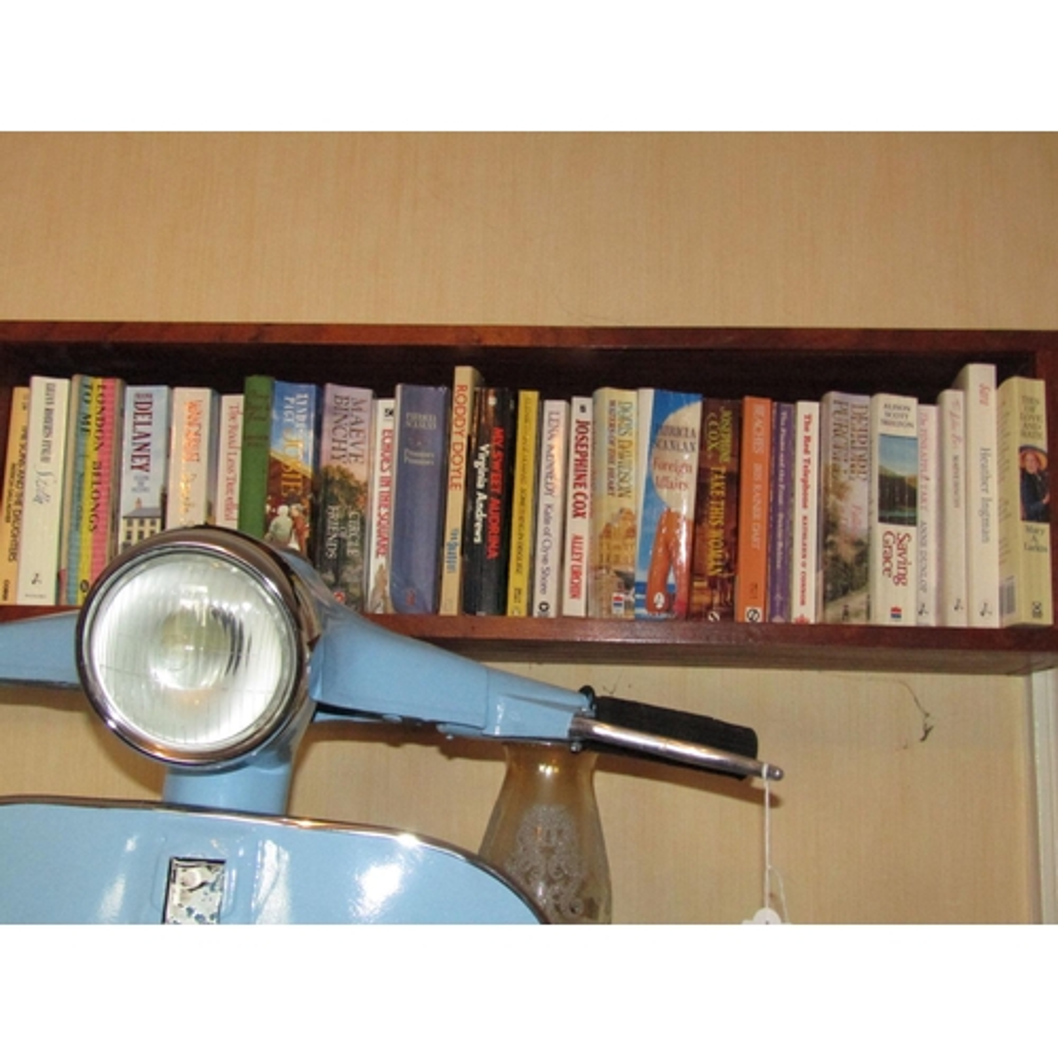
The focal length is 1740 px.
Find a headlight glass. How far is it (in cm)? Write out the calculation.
Pixel: (191, 657)
Endpoints: (89, 599), (284, 712)
Size in pixels = sqrt((284 - 89)**2 + (712 - 599)**2) = 225 px
Physical size ~ 14.2 cm
Depth = focal length * physical size / size in pixels = 1740 * 14.2 / 225 = 109.8 cm
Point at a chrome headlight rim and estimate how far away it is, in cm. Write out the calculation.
Pixel: (280, 604)
Endpoints: (183, 530), (229, 764)
Size in pixels = sqrt((229 - 183)**2 + (764 - 530)**2) = 238 px
Physical size ~ 15.1 cm
Depth = focal length * physical size / size in pixels = 1740 * 15.1 / 238 = 110.4 cm
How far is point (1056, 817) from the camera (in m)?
1.602
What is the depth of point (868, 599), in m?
1.556
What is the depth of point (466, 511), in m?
1.585
